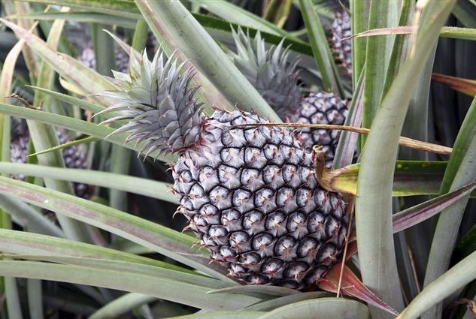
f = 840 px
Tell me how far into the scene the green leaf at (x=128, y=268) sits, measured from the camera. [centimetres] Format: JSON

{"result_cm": 71.1}

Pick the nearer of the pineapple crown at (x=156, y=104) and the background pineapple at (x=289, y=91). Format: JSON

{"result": "pineapple crown"}

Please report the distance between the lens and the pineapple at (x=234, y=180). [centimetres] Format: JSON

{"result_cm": 69.8}

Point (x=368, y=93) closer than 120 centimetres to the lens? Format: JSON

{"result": true}

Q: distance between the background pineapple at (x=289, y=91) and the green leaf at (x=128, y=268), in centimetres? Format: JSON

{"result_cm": 31.8}

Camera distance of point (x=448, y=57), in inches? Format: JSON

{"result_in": 37.1}

